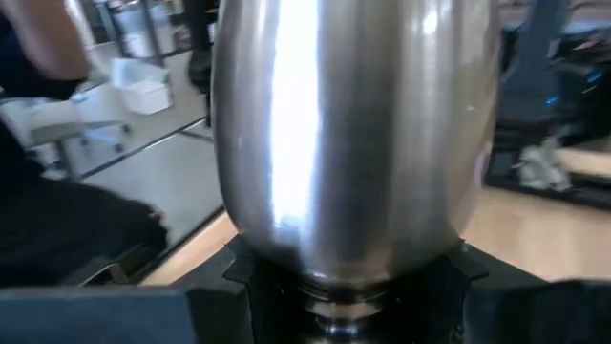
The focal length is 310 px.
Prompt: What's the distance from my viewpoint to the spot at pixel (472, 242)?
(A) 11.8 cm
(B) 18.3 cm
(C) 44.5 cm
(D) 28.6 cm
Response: (C) 44.5 cm

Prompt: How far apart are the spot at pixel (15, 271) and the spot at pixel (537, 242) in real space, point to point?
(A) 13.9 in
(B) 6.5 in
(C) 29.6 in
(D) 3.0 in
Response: (C) 29.6 in

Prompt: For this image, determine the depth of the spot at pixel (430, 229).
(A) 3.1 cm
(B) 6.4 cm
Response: (B) 6.4 cm

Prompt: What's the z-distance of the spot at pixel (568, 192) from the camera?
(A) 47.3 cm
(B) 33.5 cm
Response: (A) 47.3 cm

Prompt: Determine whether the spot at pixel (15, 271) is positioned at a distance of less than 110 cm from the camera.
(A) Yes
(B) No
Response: (A) Yes

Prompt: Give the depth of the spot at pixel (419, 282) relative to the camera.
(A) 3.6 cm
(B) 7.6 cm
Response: (B) 7.6 cm

